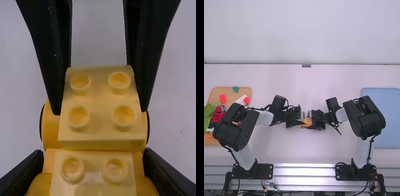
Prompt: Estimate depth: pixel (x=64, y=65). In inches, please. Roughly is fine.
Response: 3 inches

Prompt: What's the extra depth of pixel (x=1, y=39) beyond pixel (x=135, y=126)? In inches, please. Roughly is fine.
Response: 4 inches

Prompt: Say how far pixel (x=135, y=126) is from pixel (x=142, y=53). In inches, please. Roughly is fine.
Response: 1 inch

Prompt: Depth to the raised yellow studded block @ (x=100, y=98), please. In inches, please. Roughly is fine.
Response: 3 inches

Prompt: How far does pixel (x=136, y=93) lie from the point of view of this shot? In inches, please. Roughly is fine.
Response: 3 inches

